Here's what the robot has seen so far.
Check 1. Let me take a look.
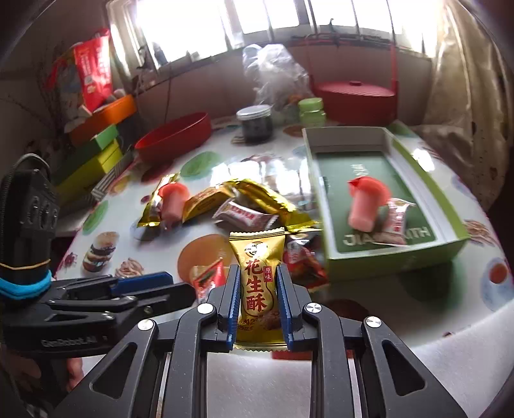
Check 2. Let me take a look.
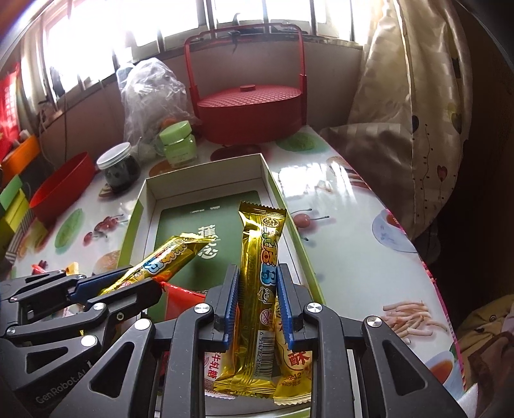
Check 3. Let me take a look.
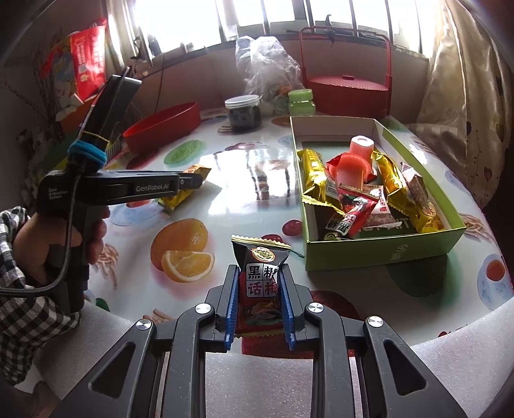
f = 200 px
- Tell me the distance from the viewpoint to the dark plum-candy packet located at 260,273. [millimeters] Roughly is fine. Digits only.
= 107
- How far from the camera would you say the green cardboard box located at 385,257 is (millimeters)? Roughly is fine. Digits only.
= 124
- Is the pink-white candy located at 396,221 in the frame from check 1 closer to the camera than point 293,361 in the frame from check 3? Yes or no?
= No.
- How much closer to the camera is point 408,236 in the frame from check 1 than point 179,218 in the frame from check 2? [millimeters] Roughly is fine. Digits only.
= 55
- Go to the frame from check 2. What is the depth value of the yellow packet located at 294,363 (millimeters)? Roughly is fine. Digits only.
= 88
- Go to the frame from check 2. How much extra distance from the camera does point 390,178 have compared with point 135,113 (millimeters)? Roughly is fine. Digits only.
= 121
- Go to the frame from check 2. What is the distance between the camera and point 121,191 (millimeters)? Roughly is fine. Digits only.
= 276
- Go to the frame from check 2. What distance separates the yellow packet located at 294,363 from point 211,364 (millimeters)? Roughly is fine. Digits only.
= 49
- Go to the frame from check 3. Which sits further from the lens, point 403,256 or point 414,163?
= point 414,163
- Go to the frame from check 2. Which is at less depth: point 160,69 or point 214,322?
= point 214,322
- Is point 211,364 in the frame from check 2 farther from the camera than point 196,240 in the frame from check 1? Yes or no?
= No.
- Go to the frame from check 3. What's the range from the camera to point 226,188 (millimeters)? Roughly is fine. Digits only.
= 234
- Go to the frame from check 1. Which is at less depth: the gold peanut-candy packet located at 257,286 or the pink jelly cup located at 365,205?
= gold peanut-candy packet
